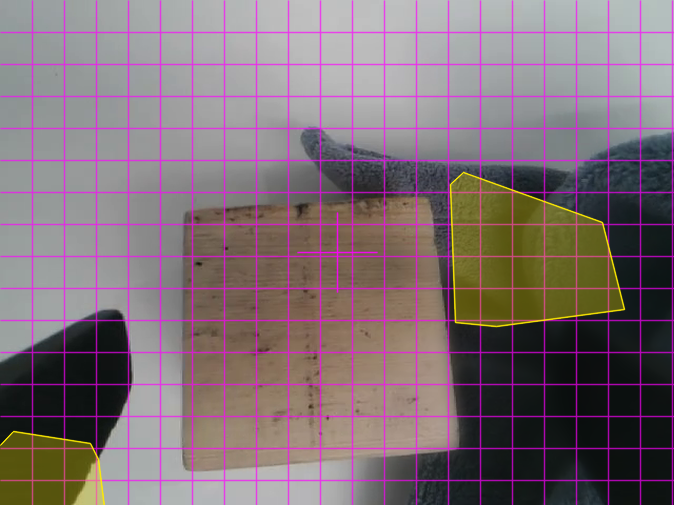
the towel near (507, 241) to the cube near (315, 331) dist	3.6 in.
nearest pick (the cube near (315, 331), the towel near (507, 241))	The cube.
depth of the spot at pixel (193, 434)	5.8 in.
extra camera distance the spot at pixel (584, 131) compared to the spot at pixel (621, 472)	6.4 in.
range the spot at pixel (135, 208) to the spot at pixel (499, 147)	6.9 in.
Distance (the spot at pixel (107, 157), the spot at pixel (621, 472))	9.0 in.
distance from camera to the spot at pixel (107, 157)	9.5 in.
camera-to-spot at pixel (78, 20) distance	10.2 in.
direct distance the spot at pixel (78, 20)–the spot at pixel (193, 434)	8.4 in.
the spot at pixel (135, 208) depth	9.4 in.
